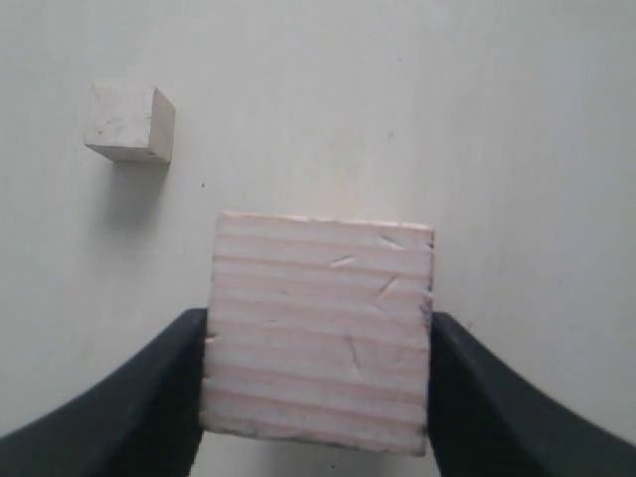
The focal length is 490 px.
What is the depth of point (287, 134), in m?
0.324
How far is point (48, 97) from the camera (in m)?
0.336
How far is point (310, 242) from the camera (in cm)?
10.5
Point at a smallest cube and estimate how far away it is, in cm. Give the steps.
Pixel: (131, 118)
Endpoints: (87, 121), (172, 125)
Span in the image = √((172 - 87)² + (125 - 121)²) = 85 px
Real span ≈ 5.0 cm
Distance = focal length · real span / span in the image = 490 · 5.0 / 85 = 28.8 cm
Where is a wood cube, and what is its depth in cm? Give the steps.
Pixel: (316, 345)
Endpoints: (209, 326), (428, 340)
Span in the image = √((428 - 209)² + (340 - 326)²) = 219 px
Real span ≈ 4.6 cm
Distance = focal length · real span / span in the image = 490 · 4.6 / 219 = 10.3 cm
